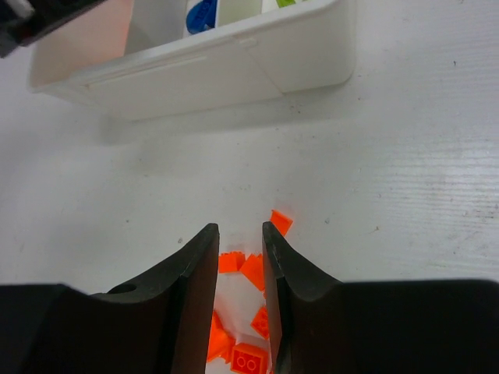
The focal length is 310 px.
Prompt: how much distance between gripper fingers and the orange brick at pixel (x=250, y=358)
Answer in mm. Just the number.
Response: 115

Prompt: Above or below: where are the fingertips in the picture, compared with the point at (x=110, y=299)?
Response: above

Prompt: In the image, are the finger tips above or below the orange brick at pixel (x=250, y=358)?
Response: above

